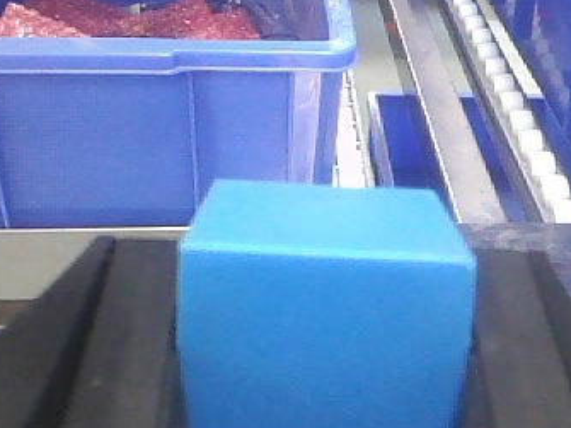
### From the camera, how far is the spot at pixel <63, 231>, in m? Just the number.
0.591

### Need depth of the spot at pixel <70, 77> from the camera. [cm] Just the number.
53.3

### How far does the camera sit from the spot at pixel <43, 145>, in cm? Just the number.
56.9

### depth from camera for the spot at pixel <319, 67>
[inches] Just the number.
20.9

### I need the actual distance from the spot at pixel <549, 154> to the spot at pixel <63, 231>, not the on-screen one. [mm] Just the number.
409

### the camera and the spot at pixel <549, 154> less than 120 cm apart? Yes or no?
yes

